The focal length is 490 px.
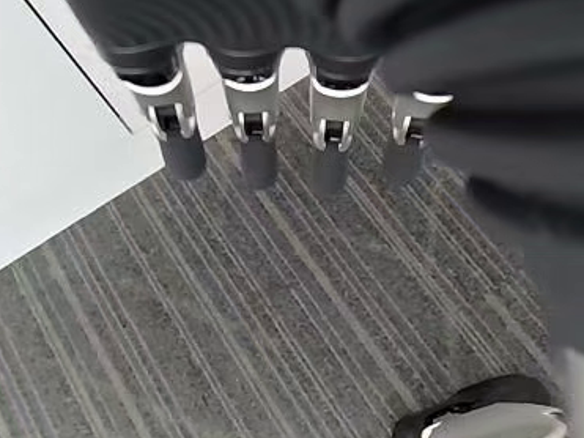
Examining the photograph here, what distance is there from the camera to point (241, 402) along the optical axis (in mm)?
628

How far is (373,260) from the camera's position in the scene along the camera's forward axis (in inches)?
25.84

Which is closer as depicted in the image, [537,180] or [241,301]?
[537,180]

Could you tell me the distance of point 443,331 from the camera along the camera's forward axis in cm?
60.7

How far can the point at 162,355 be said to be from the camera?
66.9cm

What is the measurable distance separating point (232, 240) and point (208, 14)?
0.633 m

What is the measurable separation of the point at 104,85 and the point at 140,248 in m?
0.227

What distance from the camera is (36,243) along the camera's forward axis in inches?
30.66

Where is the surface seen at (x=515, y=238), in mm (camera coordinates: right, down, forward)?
(30, 3, 63)

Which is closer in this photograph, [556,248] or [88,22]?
[556,248]

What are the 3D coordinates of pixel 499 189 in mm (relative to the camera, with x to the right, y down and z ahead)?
(27, -4, 62)

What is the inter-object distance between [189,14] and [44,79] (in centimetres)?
56.2

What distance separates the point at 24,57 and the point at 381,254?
1.496ft

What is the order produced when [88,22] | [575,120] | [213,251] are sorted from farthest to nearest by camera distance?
[213,251], [88,22], [575,120]

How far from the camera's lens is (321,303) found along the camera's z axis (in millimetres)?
650

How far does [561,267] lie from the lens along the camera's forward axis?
6.9 centimetres

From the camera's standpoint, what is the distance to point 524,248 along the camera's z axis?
0.064 metres

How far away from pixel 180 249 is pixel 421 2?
68.7cm

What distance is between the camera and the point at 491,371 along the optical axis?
580 mm

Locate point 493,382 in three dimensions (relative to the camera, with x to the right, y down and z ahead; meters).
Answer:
(0.249, 0.202, 0.572)

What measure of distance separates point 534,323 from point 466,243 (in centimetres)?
13.3

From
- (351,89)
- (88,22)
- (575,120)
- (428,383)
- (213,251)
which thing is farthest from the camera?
(213,251)

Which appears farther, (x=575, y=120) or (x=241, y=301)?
(x=241, y=301)
